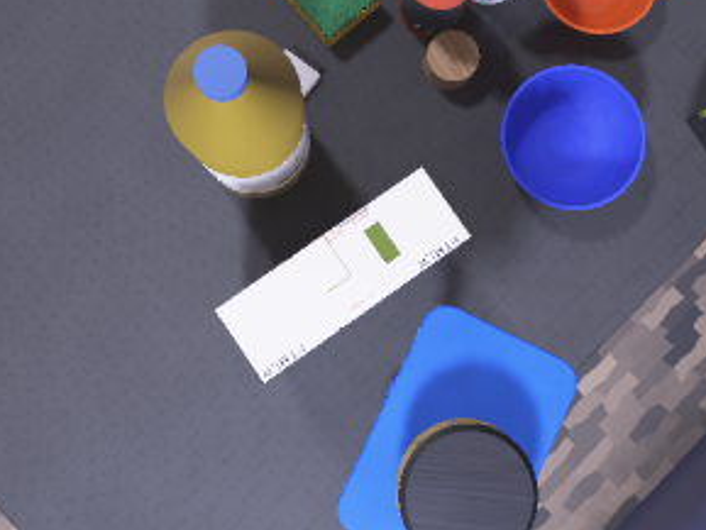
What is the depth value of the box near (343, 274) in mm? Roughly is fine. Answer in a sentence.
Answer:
The camera sees the box near (343, 274) at a depth of 693 mm.
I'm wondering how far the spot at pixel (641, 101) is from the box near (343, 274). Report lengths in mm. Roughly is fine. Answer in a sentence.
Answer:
Measured point to point, the box near (343, 274) and the spot at pixel (641, 101) are 370 mm apart.
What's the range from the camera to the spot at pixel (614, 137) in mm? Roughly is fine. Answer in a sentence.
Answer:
The spot at pixel (614, 137) lies at roughly 889 mm from the camera.
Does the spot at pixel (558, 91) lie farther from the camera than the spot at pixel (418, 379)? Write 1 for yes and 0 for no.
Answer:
1
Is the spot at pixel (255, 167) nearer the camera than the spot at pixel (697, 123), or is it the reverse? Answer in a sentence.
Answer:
The nearer to the camera, of the spot at pixel (255, 167) and the spot at pixel (697, 123), is the spot at pixel (255, 167).
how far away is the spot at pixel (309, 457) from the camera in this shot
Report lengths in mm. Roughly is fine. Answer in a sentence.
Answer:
The spot at pixel (309, 457) has a depth from the camera of 892 mm.
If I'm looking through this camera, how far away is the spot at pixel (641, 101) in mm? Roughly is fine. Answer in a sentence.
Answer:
Looking through the camera, the spot at pixel (641, 101) is about 905 mm away.
